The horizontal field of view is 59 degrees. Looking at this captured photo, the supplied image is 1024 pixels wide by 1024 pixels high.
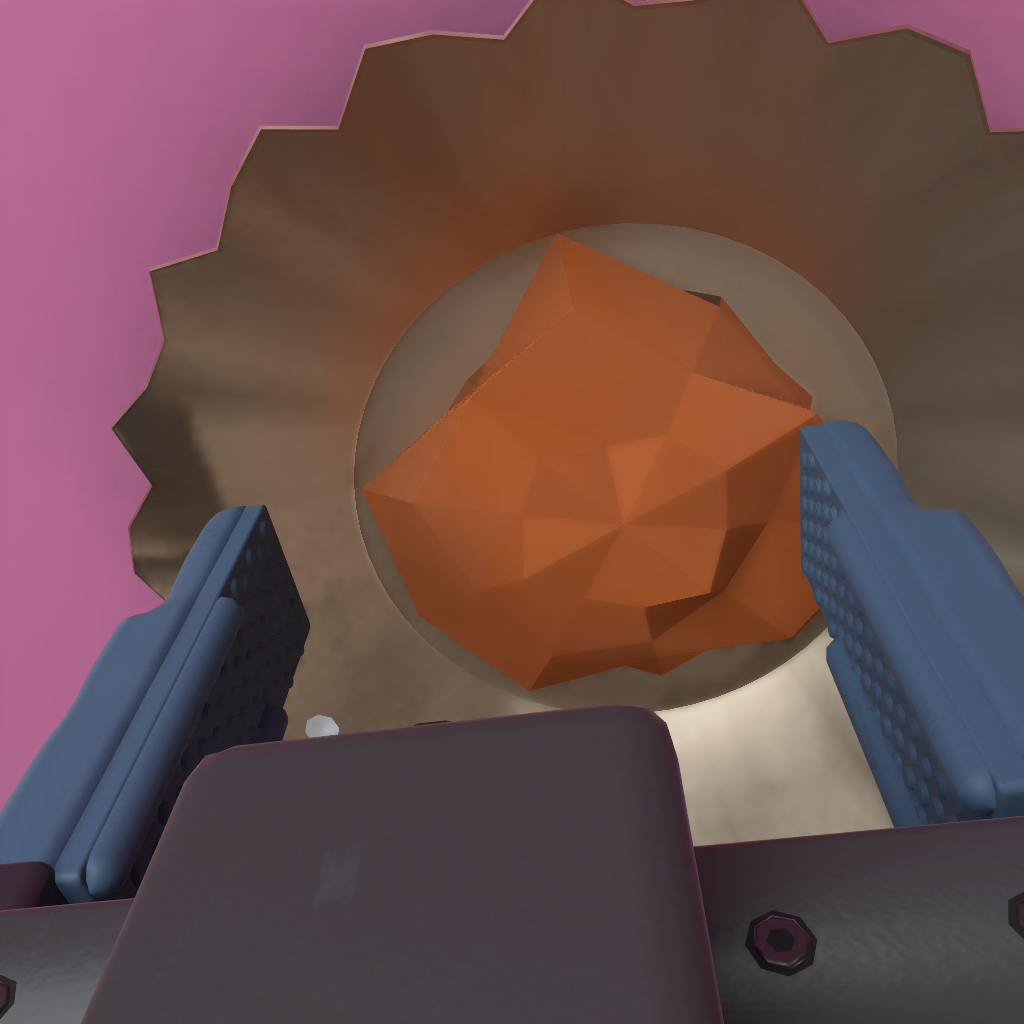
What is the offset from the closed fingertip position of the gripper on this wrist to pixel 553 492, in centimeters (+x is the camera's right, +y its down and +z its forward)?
(0.4, -0.8, 2.0)

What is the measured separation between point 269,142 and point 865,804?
7.01 inches

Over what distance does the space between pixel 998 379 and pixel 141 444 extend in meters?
0.155

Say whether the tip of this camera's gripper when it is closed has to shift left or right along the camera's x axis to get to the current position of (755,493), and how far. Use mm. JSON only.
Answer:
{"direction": "right", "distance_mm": 44}

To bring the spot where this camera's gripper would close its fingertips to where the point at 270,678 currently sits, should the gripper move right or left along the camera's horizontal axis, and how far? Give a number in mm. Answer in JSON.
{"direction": "left", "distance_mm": 44}

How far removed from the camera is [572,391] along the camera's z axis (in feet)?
0.565

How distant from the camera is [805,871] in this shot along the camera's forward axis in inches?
2.65

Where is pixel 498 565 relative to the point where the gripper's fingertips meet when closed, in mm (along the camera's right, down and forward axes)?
(-7, 8, 31)

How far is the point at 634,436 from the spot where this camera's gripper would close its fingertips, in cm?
3.2

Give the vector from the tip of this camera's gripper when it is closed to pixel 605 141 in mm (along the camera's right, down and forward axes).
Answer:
(11, -65, -10)

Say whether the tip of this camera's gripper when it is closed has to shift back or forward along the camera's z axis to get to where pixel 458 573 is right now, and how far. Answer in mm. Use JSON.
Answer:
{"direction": "forward", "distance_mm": 35}

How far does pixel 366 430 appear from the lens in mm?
186

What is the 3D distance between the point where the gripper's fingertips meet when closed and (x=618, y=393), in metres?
0.033

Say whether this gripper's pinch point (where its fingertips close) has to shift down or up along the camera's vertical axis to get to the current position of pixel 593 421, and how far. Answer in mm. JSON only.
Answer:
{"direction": "up", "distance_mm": 21}

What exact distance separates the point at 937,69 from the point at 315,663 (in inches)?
6.19

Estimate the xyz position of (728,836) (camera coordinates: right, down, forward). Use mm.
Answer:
(50, 75, 206)

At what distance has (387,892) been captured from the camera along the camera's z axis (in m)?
0.046

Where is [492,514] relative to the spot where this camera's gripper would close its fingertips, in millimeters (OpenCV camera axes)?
(-8, -3, 25)

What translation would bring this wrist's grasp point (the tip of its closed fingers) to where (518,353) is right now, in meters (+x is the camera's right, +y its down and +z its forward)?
(-0.003, -0.034, 0.014)

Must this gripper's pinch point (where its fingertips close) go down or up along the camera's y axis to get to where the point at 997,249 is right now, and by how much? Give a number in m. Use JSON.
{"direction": "up", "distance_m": 0.047}
